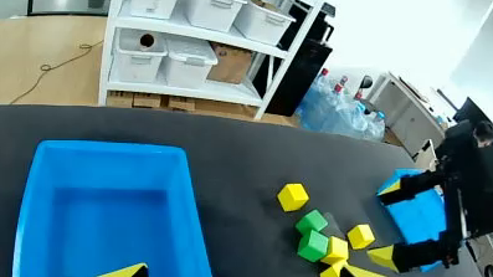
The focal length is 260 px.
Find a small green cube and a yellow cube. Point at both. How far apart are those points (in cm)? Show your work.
Small green cube: pixel (312, 249), depth: about 33.3 cm
Yellow cube: pixel (293, 195), depth: about 38.3 cm
Difference in the image plane: about 7.1 cm
Depth difference = 38.3 - 33.3 = 5.0 cm
Total distance = sqrt(difference in the image plane^2 + depth difference^2) = sqrt(7.1^2 + 5.0^2) = 8.7 cm
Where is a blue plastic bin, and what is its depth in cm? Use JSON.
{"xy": [104, 205], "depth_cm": 27.8}
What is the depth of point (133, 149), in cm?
26.6
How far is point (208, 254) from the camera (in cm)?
29.8
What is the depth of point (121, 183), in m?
0.294
